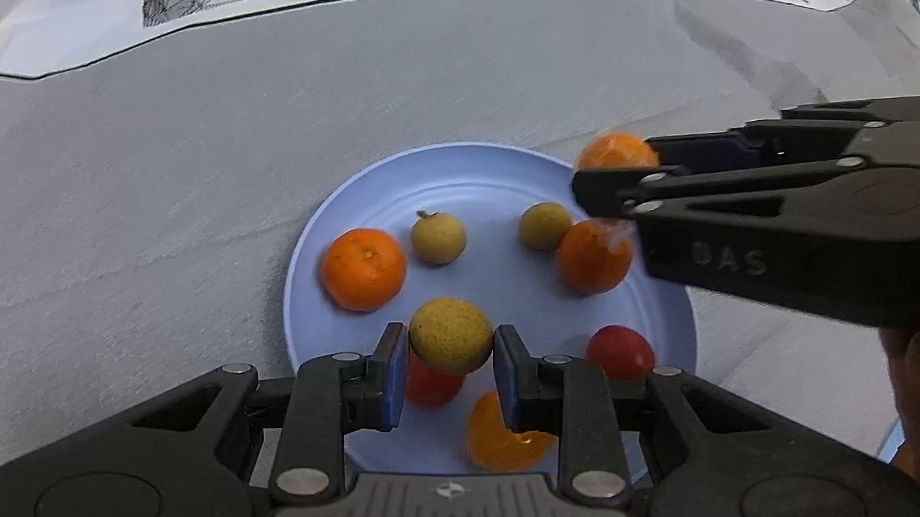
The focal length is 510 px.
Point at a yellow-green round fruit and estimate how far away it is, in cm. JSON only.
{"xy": [450, 334], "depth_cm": 14.1}
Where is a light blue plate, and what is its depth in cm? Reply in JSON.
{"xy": [488, 185], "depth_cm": 28.5}
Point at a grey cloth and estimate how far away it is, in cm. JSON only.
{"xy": [116, 212], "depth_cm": 23.8}
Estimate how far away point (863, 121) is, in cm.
13.2
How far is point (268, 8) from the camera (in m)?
0.374
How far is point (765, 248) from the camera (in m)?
0.093
